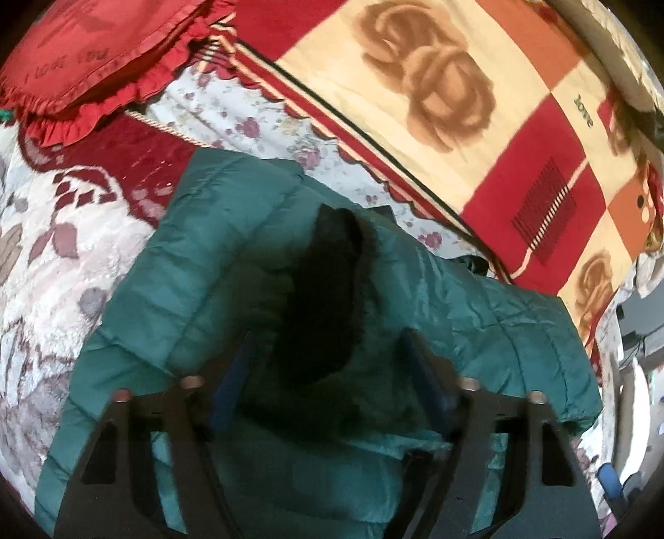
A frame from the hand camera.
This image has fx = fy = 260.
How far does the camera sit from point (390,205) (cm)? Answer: 27.9cm, roughly.
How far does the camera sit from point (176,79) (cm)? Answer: 21.0cm, roughly.
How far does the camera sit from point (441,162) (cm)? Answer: 25.4cm, roughly.
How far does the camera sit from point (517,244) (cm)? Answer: 29.0cm, roughly.
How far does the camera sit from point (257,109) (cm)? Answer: 23.7cm, roughly.
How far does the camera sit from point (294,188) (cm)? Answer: 18.5cm, roughly.
